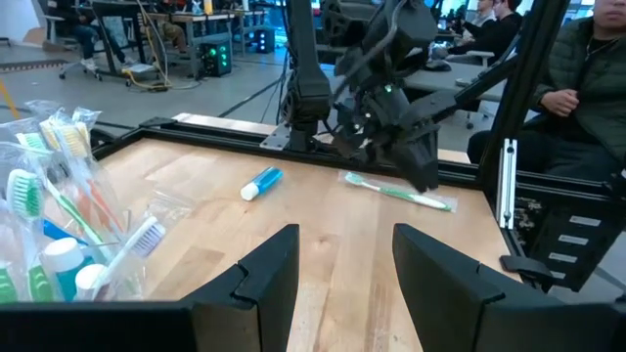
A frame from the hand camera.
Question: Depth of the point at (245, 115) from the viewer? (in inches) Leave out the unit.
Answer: 129.3

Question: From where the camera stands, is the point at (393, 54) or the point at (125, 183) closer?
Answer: point at (393, 54)

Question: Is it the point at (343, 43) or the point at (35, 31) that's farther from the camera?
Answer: point at (35, 31)

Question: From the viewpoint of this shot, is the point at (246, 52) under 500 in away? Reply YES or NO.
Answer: YES.

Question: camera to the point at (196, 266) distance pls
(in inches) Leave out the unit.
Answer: 15.3

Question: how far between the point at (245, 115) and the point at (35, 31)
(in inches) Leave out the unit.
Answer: 155.5

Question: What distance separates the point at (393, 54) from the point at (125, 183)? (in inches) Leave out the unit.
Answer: 18.9

